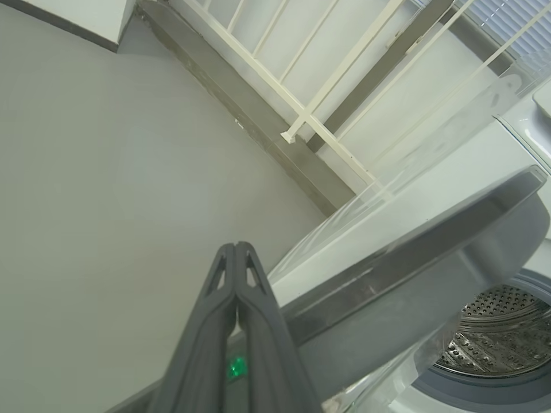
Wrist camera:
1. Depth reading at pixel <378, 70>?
1008 millimeters
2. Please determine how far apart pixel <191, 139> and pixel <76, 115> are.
372 millimeters
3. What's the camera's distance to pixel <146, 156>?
822 millimeters
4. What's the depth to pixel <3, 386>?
394 millimeters
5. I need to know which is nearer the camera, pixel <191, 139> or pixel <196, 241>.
pixel <196, 241>
